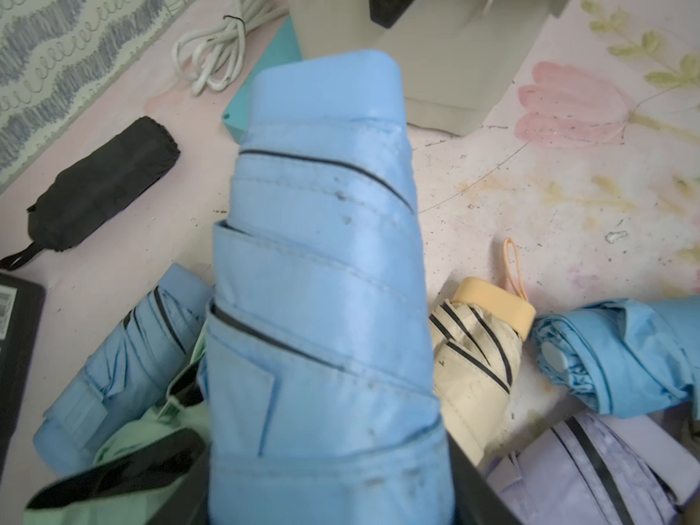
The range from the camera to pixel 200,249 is 28.3 cm.
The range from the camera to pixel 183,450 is 17.1 cm.
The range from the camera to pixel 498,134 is 29.7 cm.
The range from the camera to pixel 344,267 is 6.2 cm.
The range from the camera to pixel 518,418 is 22.5 cm.
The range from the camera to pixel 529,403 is 22.7 cm.
